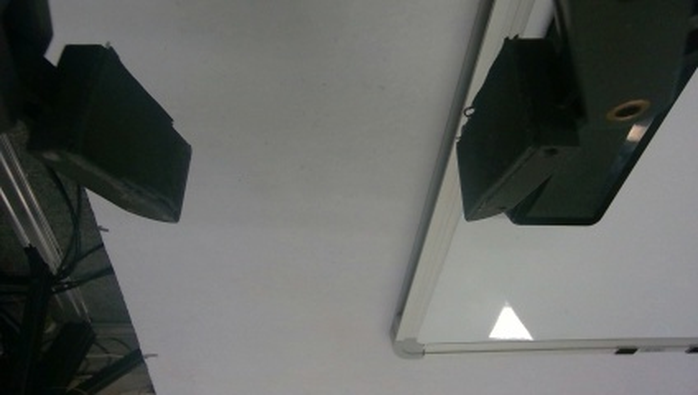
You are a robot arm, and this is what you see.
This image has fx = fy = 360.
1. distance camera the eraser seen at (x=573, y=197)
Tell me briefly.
Roughly 17.2 cm from the viewpoint.
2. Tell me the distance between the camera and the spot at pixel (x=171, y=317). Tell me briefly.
Around 25.0 cm.
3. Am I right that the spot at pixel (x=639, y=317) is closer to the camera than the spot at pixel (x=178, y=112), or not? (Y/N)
N
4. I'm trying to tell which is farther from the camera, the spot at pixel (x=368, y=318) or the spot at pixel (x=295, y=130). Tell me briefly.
That would be the spot at pixel (x=368, y=318).
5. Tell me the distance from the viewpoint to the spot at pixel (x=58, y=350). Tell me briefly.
110.8 cm or so.
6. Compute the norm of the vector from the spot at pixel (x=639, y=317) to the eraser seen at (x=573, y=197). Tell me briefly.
I get 19.9 cm.
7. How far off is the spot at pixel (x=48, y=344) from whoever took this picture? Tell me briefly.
Its depth is about 114.1 cm.
